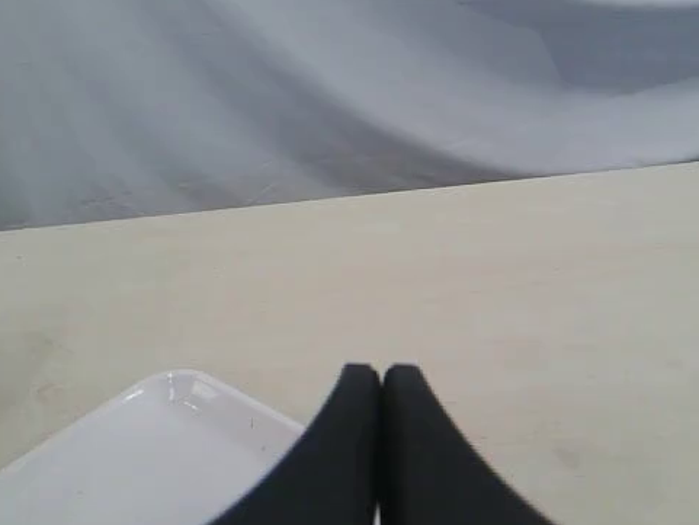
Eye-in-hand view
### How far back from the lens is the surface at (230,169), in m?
About 1.183 m.

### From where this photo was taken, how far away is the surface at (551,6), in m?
It's about 1.071 m away.

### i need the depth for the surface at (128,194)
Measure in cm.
121.7 cm from the camera.

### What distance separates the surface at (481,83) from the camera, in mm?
Roughly 1124 mm.

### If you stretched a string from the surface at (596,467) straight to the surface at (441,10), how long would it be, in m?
Roughly 0.851 m.

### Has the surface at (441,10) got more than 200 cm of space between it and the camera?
No.

